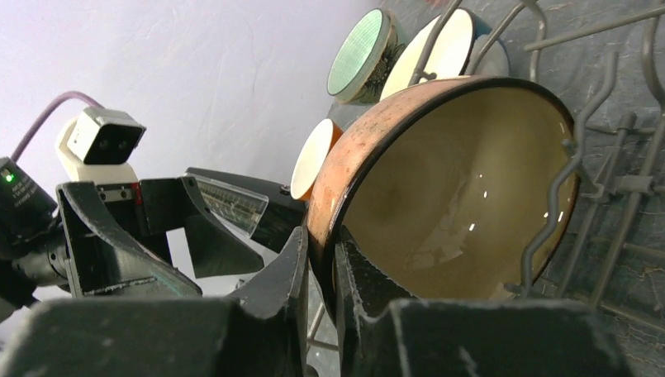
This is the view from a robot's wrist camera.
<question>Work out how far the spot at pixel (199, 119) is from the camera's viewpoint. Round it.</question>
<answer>Close to 70 cm.</answer>
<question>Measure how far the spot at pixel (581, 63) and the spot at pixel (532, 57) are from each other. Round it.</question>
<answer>That's roughly 4 cm.</answer>
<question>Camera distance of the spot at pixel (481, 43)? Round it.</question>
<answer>Maybe 24 cm.</answer>
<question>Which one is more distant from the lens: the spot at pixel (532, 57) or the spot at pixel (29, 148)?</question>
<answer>The spot at pixel (29, 148) is further away.</answer>
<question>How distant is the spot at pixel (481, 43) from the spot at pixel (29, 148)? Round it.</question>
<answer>It comes to 75 cm.</answer>
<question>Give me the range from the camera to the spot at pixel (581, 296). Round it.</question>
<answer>Around 18 cm.</answer>
